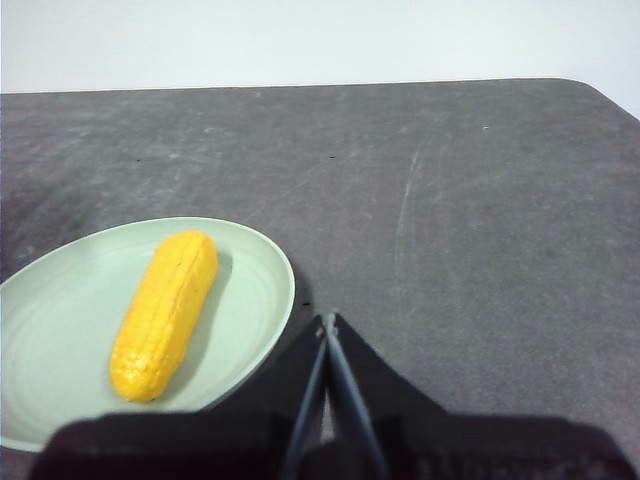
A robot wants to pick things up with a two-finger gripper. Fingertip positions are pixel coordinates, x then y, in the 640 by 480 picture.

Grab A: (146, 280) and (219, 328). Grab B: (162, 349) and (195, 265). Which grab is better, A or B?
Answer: A

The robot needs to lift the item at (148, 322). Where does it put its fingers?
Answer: [[109, 335], [234, 309]]

